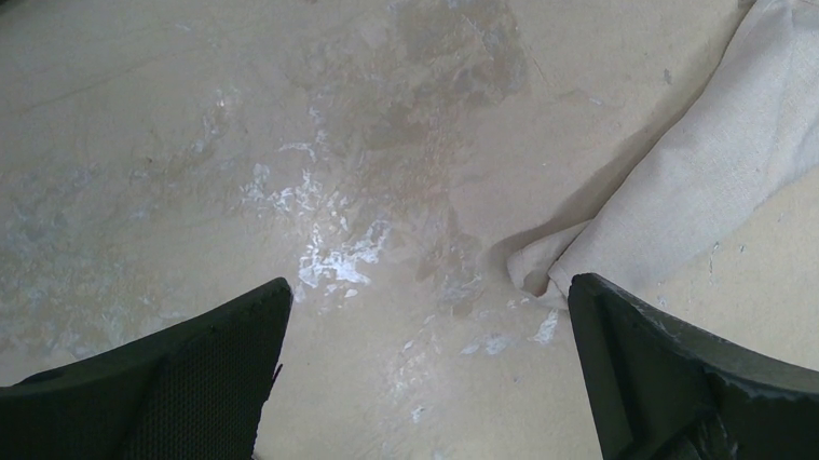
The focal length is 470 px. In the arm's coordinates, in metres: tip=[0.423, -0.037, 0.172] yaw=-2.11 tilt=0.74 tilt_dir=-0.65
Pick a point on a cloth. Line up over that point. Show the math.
Cloth: at (802, 93)
Going straight down, the gripper lands at: (423, 220)
Gap right in the picture ≈ 0.236 m
Gap up in the picture ≈ 0.082 m
Picture right, in the arm's axes = (cos(yaw), sin(yaw)) = (cos(-2.11), sin(-2.11)) = (-0.513, -0.858)
Picture up, in the arm's axes = (-sin(yaw), cos(yaw)) = (0.858, -0.513)
Move = gap right · picture right + gap up · picture up = 0.236 · (-0.513, -0.858) + 0.082 · (0.858, -0.513) = (-0.051, -0.245) m
Goal = tip + move = (0.423, -0.037) + (-0.051, -0.245) = (0.372, -0.282) m
Length of the move = √((-0.051)² + (-0.245)²) = 0.250 m
Lined up before moving (within 0.02 m)? 0.250 ≥ 0.02, so no
